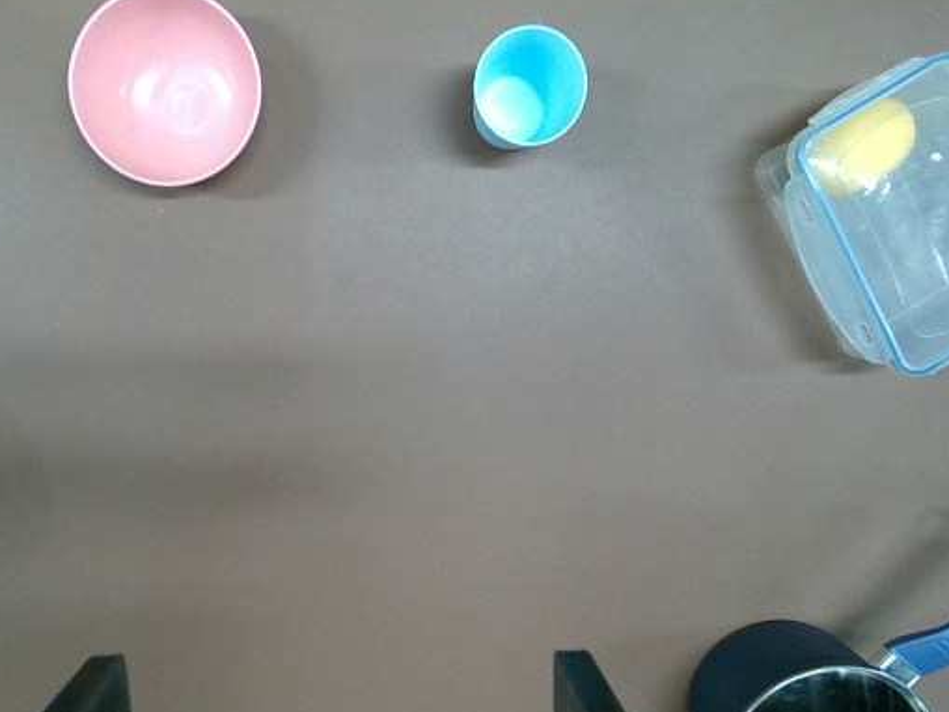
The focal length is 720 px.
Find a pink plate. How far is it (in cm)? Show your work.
Position in the image: (166, 88)
Edges: (69, 85), (260, 85)
Size in pixels = 260 - 69 = 191 px
True size ~ 13.6 cm
Depth = focal length * true size / size in pixels = 720 * 13.6 / 191 = 51.3 cm
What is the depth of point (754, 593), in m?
0.63
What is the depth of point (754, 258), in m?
0.59
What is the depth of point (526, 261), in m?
0.58
